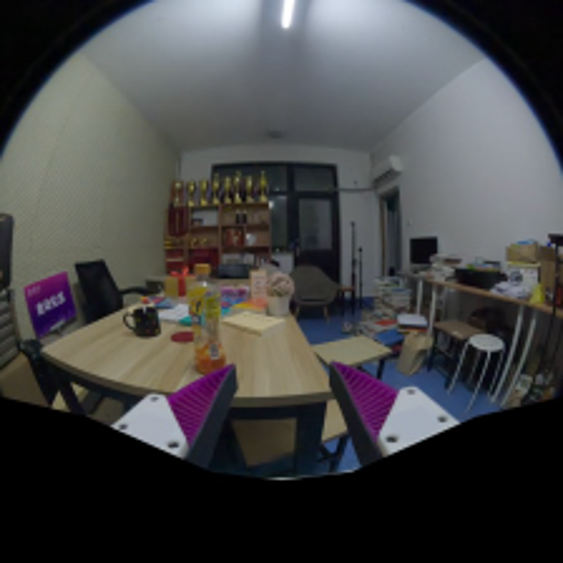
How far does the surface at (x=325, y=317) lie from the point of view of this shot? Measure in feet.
10.8 ft

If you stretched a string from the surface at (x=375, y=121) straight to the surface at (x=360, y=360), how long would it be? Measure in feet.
11.2 ft

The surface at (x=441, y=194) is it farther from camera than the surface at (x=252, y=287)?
yes

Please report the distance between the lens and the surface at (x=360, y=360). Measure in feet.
3.5 ft

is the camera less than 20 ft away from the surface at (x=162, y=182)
yes

